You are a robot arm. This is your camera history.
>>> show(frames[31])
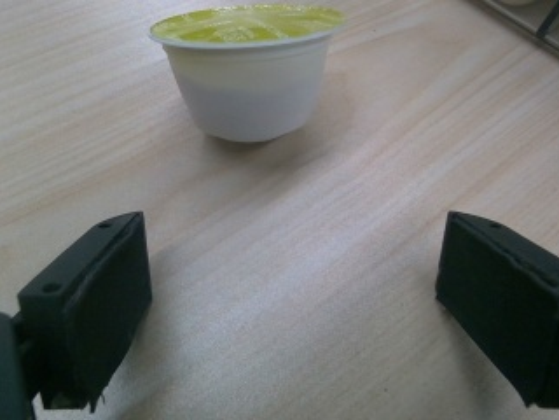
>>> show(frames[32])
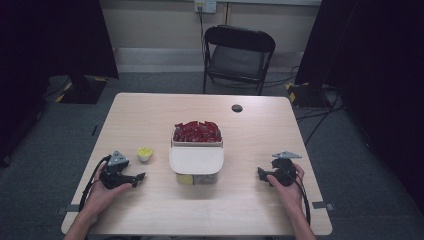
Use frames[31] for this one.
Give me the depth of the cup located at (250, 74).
about 0.096 m

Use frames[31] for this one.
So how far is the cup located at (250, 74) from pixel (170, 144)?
about 0.047 m

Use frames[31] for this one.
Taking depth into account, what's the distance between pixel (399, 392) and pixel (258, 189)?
about 0.069 m

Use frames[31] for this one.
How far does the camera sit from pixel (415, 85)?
about 0.149 m

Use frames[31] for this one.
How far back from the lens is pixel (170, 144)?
about 0.129 m

